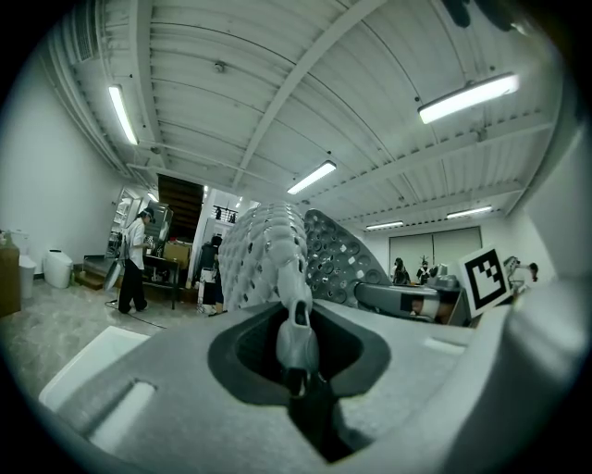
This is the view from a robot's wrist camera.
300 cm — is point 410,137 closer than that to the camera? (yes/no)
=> yes
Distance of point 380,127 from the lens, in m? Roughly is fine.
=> Depth: 1.34 m.
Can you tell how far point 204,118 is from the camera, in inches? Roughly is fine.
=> About 55 in.
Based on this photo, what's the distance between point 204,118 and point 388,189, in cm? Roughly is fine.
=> Somewhere around 351 cm.
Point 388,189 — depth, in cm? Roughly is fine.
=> I'd estimate 260 cm.
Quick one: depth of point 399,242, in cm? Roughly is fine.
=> Maybe 410 cm.
